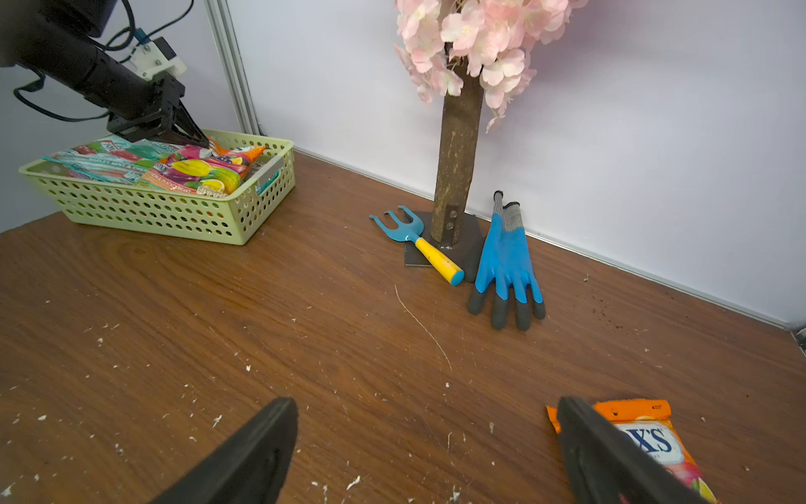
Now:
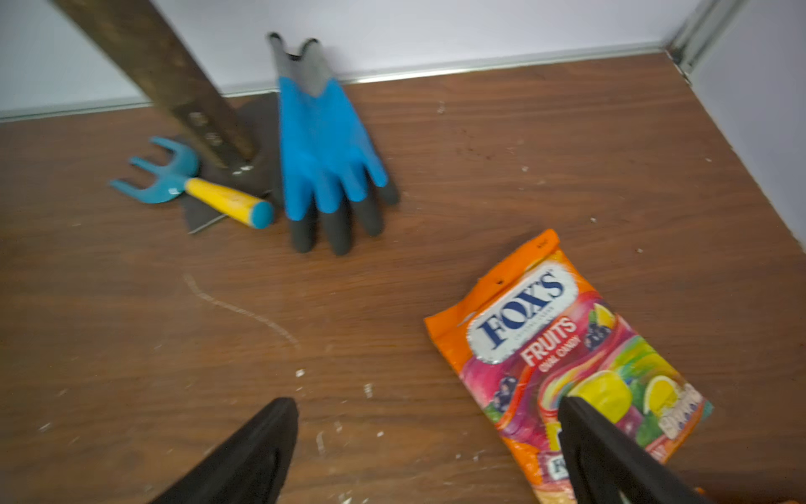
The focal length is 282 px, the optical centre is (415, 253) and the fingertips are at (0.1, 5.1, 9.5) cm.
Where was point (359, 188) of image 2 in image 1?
[524, 296]
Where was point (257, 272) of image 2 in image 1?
[437, 308]
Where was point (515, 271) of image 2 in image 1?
[629, 414]
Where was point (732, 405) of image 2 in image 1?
out of view
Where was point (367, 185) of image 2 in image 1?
[528, 297]
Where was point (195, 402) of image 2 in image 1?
[378, 360]
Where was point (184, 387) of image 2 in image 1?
[374, 347]
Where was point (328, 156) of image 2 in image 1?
[508, 267]
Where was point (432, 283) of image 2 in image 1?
[555, 385]
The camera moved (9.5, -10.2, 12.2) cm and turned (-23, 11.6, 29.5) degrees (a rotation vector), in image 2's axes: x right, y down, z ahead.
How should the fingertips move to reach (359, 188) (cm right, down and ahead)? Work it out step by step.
Match in image 1: (524, 296)
Lens distortion: small
With the camera's turn undone = (524, 296) rotated by (23, -11.6, -29.5) degrees = (446, 141)
Shift in x = 446 - 359 = 87 px
Pixels from centre = 446 - 415 = 31 px
Depth = (focal length × move right - pixels from centre × move ahead) / shift = (282 × 9.5 - 31 × 12.2) / 87 = (2679 - 378.2) / 87 = 2300.8 / 87 = 26.4 cm
Right of the camera ≈ -5.3 cm
Down from the camera ≈ -5.7 cm
Offset = (right, down, depth) - fingertips = (-5.3, -5.7, 26.4) - (0.1, 5.1, 9.5) = (-5.4, -10.8, 16.9) cm
Would closing now pinch that exact spot? no
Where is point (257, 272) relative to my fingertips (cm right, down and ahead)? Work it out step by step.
Match in image 1: (437, 308)
Lens distortion: small
With the camera's turn undone = (437, 308) rotated by (23, -11.6, -29.5) degrees = (377, 194)
Shift in x = 377 - 257 = 120 px
Pixels from centre = 377 - 415 = -38 px
Depth = (focal length × move right - pixels from centre × move ahead) / shift = (282 × 9.5 - (-38) × 12.2) / 120 = (2679 - (-463.6)) / 120 = 3142.6 / 120 = 26.2 cm
Right of the camera = (x - centre x) × depth / focal length = (257 - 415) × 26.2 / 282 = -14.7 cm
Down from the camera = (y - centre y) × depth / focal length = (272 - 253) × 26.2 / 282 = 1.8 cm
Offset = (right, down, depth) - fingertips = (-14.7, 1.8, 26.2) - (0.1, 5.1, 9.5) = (-14.8, -3.3, 16.7) cm
Would closing now pinch that exact spot? no
